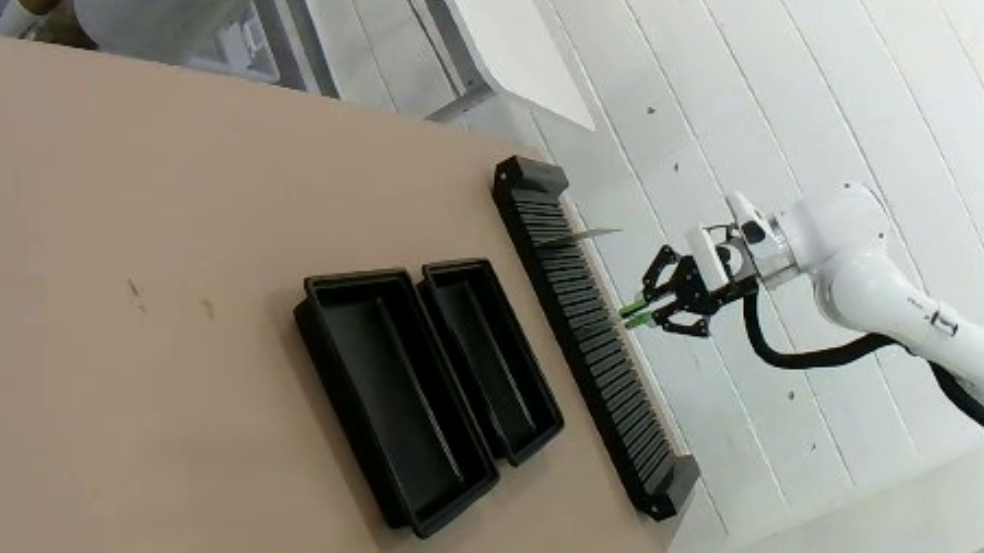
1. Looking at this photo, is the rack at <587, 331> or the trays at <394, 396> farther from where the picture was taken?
The rack
